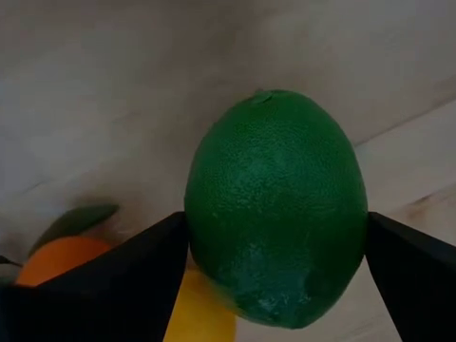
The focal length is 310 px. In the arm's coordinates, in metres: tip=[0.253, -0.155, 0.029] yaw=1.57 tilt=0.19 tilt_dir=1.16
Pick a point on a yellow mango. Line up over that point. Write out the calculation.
Yellow mango: at (196, 313)
Going straight down, the gripper lands at: (278, 227)
Offset right in the picture ≈ -0.033 m
Offset up in the picture ≈ -0.047 m
Picture right, in the arm's axes = (cos(yaw), sin(yaw)) = (cos(1.57), sin(1.57)) = (0.001, 1.000)
Picture up, in the arm's axes = (-sin(yaw), cos(yaw)) = (-1.000, 0.001)
Move = offset right · picture right + offset up · picture up = -0.033 · (0.001, 1.000) + (-0.047) · (-1.000, 0.001) = (0.047, -0.033) m
New position = tip + move = (0.253, -0.155) + (0.047, -0.033) = (0.300, -0.188) m
Length of the move = √(0.047² + (-0.033)²) = 0.057 m
Lined up before moving (within 0.02 m)? 0.057 ≥ 0.02, so no
